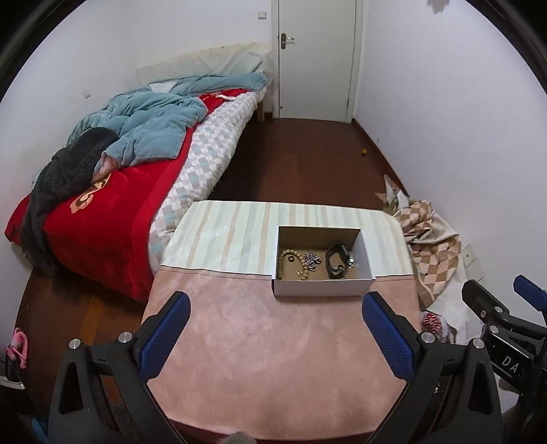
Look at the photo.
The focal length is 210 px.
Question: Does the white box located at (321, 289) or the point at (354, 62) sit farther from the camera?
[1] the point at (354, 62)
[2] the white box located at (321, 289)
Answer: [1]

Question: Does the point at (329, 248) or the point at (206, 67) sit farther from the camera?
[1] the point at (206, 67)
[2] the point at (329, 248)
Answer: [1]

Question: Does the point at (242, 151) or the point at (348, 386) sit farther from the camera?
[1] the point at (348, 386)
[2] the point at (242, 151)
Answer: [2]

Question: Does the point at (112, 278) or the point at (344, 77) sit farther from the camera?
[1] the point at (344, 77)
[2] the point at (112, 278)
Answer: [1]

